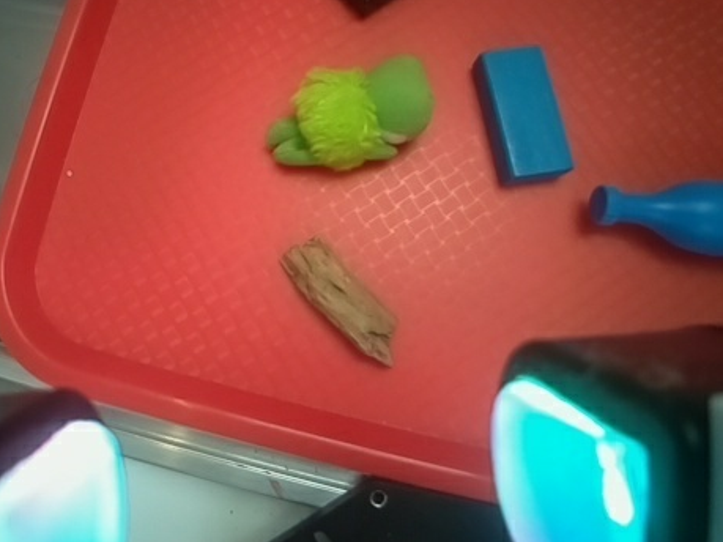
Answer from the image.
### Is the breadth of the wood chip smaller than 10 mm?
No.

### Please, the length of the hard rectangular blue block (millimetres)?
61 mm.

### how wide would u say the fuzzy yellow-green soft toy is
Use millimetres.
39 mm.

### length the wood chip please
Use millimetres.
60 mm.

### Depth of the fuzzy yellow-green soft toy from the viewer (millimetres)?
207 mm.

### Distance of the wood chip at x=312, y=265 relative to the smooth blue plastic bottle at x=711, y=218 (millimetres)?
168 mm.

### How wide does the hard rectangular blue block measure (millimetres)?
32 mm.

